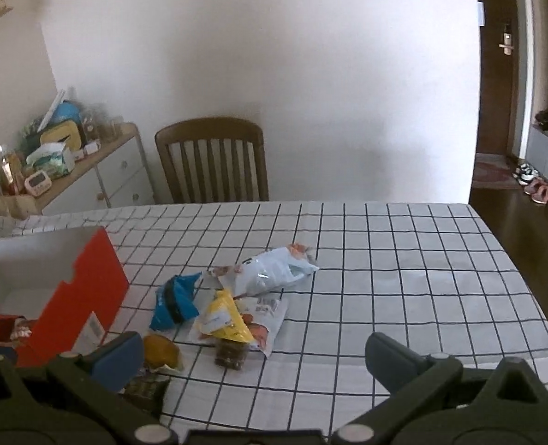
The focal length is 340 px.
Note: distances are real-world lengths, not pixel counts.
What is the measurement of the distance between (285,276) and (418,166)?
926mm

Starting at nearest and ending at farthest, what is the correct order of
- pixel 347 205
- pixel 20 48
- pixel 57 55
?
pixel 347 205 → pixel 20 48 → pixel 57 55

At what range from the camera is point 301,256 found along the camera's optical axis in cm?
39.8

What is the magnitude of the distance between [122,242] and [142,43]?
33.28 inches

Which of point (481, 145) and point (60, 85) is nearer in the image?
point (60, 85)

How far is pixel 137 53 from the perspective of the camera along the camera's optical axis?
3.449 feet

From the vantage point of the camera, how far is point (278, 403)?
0.284 metres

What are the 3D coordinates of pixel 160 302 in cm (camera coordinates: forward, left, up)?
(37.2, 13.0, -9.0)

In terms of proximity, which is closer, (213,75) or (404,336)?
(404,336)

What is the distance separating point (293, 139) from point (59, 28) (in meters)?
1.030

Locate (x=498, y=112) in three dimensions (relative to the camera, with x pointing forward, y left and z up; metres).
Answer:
(2.304, -1.863, 0.951)

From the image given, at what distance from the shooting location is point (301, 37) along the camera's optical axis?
3.193 ft

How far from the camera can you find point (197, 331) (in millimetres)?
347

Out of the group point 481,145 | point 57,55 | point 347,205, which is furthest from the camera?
point 481,145

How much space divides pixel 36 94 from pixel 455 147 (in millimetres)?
1558

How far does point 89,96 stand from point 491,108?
2780 millimetres

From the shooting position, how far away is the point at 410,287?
393 millimetres

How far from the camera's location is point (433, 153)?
3.646ft

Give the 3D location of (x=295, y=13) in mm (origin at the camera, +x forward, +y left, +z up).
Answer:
(930, -76, 656)

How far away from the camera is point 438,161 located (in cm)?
112.2

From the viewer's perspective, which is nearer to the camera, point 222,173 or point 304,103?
point 304,103

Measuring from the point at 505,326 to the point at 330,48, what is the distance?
0.945m

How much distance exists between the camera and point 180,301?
1.212 feet
